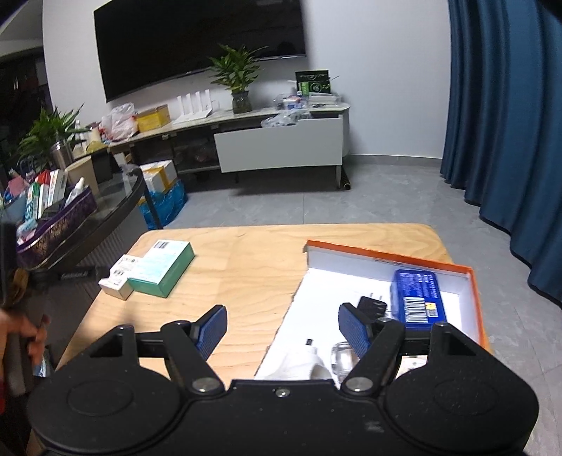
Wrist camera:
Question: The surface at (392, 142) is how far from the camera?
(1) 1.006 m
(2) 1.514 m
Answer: (2)

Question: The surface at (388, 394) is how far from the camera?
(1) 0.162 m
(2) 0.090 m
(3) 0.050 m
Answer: (3)

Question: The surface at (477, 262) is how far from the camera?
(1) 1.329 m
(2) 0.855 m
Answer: (2)

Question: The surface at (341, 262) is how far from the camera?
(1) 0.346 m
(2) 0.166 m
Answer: (1)

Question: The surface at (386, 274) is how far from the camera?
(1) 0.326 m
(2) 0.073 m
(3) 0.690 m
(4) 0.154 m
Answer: (1)

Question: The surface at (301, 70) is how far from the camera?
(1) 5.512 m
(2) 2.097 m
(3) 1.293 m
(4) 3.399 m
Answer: (3)

